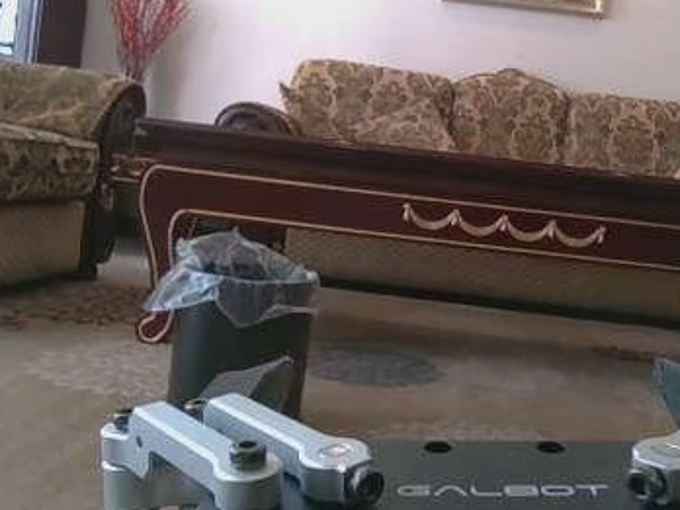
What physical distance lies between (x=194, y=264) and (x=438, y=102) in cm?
241.3

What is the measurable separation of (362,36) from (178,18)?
92.8cm

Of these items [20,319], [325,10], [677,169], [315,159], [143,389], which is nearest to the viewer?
[143,389]

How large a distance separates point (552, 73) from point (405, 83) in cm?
77.6

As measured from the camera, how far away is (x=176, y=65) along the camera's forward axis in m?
3.959

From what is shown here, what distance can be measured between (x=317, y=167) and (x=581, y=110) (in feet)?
6.689

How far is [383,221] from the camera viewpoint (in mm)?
1742

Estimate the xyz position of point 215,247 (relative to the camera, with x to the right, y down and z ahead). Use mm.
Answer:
(-207, -16, 1340)

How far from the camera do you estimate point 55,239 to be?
91.94 inches

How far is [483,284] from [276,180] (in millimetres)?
1321

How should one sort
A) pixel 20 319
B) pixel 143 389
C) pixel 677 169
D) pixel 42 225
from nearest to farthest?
pixel 143 389, pixel 20 319, pixel 42 225, pixel 677 169

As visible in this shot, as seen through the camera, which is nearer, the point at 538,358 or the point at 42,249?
the point at 538,358

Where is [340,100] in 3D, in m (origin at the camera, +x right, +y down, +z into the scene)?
(0.008, -0.709, 3.498)

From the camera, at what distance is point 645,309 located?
2.784m

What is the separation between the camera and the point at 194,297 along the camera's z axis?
118.4cm

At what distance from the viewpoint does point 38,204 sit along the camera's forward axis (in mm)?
2205

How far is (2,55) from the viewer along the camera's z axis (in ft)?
12.168

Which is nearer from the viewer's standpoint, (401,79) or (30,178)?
(30,178)

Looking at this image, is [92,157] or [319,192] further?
[92,157]

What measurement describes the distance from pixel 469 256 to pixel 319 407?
136.4cm

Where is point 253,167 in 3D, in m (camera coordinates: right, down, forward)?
(-0.194, -0.203, 1.777)

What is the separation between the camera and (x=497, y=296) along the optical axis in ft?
9.407

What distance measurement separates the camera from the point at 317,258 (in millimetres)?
2917
